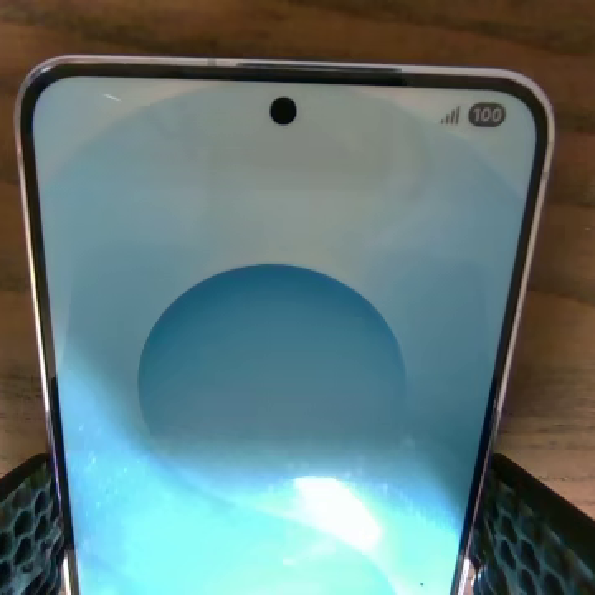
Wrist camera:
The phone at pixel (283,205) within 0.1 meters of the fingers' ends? Yes
